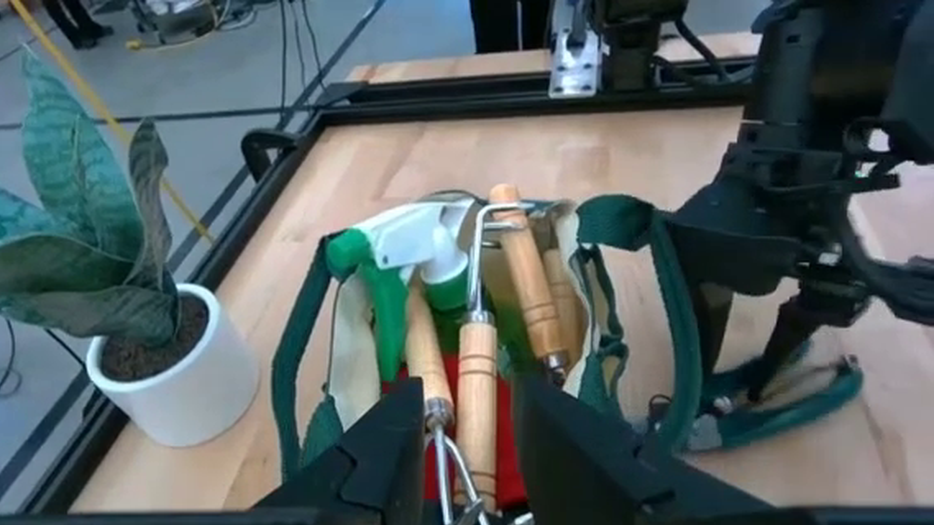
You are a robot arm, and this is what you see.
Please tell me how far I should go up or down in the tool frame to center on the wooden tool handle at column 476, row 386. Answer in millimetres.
52mm down
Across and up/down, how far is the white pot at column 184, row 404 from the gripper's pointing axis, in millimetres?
161mm to the left; 128mm down
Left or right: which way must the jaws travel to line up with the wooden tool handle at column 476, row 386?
Right
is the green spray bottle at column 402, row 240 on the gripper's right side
No
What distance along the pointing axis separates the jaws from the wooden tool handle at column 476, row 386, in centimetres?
10cm
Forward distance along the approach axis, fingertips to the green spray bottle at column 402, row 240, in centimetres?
14cm
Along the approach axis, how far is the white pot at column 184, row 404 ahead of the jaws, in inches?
8in
